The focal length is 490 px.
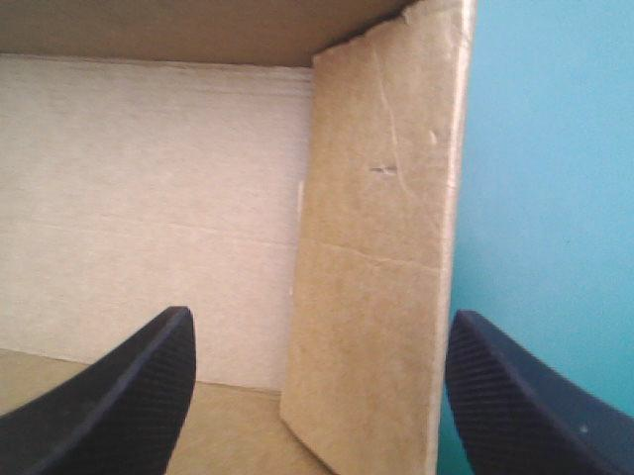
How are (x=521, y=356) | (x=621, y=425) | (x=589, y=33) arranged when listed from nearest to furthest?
(x=621, y=425) → (x=521, y=356) → (x=589, y=33)

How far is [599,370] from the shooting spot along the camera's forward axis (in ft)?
0.782

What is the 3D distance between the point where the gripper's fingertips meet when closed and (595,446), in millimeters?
66

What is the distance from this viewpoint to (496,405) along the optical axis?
9.4 centimetres

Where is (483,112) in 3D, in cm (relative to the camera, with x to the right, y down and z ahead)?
(8.4, -5.1, 24.7)

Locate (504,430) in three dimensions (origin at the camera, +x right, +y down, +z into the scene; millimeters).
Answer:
(35, 40, 90)

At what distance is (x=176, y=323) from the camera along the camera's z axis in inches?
4.22

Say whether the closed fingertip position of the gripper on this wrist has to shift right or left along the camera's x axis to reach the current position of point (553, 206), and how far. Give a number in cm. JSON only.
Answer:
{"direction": "right", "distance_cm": 11.5}

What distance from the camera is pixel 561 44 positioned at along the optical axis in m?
0.241

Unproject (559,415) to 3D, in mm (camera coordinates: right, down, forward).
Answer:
(37, 31, 76)

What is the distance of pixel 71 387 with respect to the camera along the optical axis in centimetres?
8.2

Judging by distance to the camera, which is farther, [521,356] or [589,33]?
[589,33]

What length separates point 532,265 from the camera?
0.244m

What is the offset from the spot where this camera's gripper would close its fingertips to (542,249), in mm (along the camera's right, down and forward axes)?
(110, -15, 120)

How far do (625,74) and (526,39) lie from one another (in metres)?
0.049

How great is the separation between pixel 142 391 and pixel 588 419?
75 mm

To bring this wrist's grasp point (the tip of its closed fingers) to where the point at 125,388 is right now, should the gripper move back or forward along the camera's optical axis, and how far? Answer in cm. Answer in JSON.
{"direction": "back", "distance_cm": 4.0}

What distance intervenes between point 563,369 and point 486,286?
2.08 inches

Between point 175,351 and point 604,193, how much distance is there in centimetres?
21.8

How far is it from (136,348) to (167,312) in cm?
1.9

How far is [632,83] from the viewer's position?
0.236 meters

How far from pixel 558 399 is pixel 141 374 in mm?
72

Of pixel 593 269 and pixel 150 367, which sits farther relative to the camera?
pixel 593 269

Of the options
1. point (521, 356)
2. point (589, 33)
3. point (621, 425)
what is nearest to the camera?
point (621, 425)

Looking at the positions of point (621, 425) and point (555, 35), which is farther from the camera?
point (555, 35)

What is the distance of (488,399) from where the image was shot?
9.7cm

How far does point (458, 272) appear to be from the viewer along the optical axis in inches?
9.78
